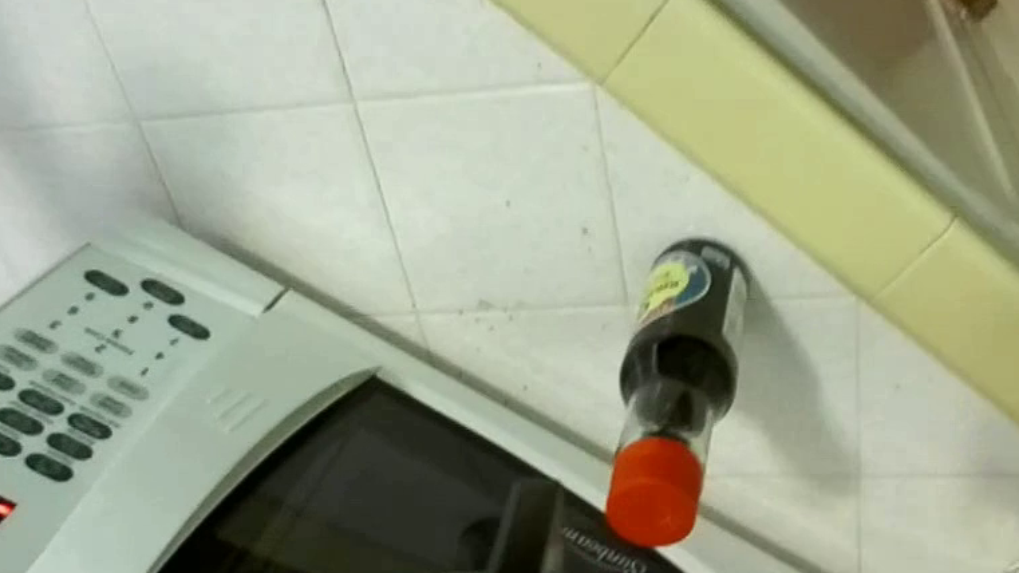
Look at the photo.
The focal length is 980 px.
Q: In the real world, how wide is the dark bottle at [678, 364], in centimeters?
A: 4.3 cm
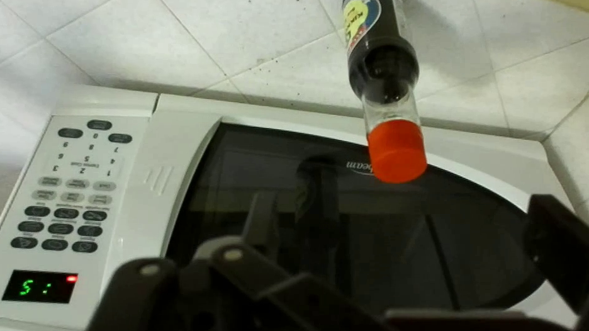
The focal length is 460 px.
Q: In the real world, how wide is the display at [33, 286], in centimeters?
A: 1.9 cm
